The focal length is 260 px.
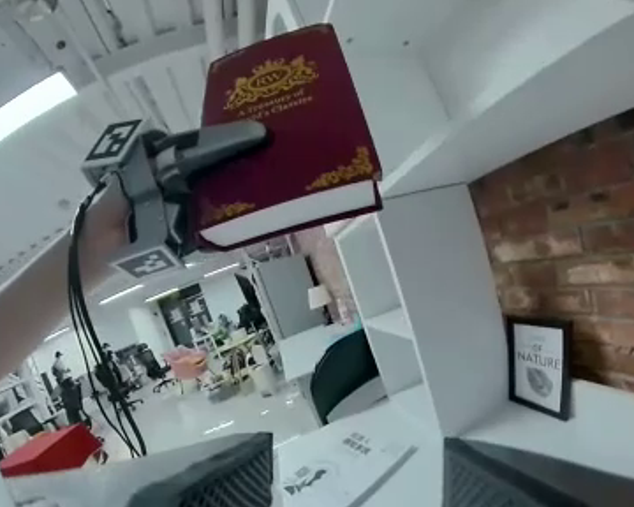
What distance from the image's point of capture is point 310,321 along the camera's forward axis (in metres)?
2.722

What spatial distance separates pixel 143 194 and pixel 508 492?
0.293 m

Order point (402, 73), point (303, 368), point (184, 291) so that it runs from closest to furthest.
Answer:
1. point (402, 73)
2. point (303, 368)
3. point (184, 291)

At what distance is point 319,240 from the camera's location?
2.253 m

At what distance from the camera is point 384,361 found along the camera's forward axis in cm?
69.9

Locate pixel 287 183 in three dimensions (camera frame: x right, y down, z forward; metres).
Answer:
(-0.024, -0.058, 0.227)

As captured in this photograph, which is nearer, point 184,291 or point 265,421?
point 265,421

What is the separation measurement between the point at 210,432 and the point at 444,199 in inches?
129.21

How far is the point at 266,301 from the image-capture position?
2734mm

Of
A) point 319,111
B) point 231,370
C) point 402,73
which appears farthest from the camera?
point 231,370

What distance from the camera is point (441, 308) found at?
459 millimetres

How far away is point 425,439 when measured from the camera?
457mm

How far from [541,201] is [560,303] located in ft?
0.704

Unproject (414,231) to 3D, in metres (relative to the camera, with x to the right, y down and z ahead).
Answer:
(0.176, -0.044, 0.470)

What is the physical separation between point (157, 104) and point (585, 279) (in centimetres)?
280.9

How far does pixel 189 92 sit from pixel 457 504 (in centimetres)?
271.4

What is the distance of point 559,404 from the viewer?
13.11 inches

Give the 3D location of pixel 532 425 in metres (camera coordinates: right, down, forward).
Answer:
(0.427, 0.327, 0.354)

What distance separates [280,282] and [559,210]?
2.549 meters

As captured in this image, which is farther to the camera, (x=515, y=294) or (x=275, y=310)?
(x=275, y=310)

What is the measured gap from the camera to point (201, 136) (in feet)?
0.772

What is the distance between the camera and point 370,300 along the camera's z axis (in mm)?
720

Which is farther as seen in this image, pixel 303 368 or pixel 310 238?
pixel 310 238
